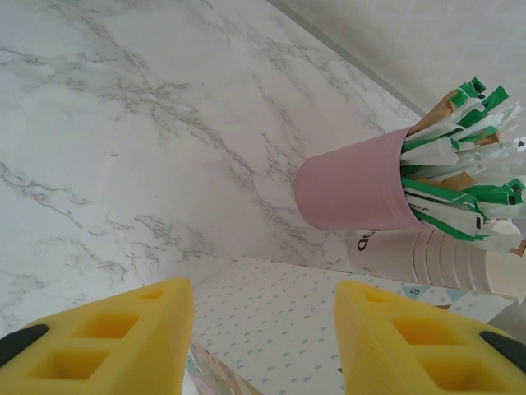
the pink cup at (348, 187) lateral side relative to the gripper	right
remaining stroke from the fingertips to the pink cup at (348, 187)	246 mm
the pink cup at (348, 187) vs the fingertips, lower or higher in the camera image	higher
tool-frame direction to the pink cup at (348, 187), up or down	down
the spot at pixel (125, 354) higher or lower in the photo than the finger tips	lower
